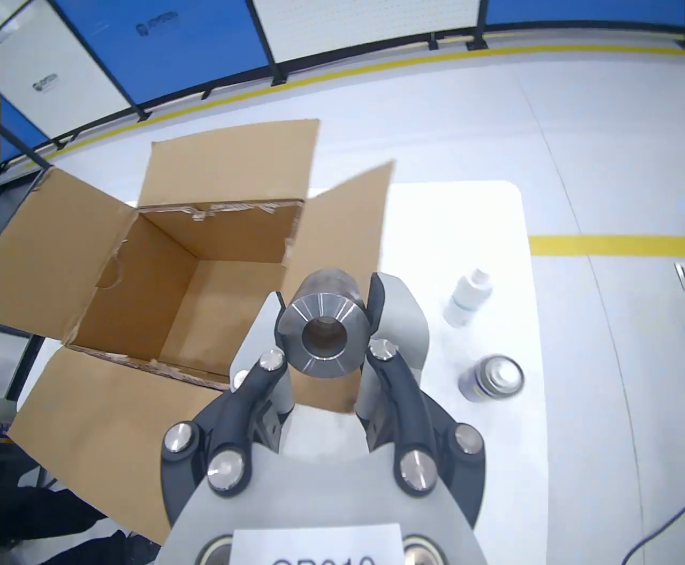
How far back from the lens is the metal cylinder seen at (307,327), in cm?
11.0 centimeters
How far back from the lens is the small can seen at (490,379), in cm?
24.8 centimeters
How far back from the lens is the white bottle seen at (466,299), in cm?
30.2 centimeters
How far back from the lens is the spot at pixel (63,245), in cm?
36.7 centimeters
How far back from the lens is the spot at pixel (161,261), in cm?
45.4 centimeters
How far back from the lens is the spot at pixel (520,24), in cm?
157.1 centimeters
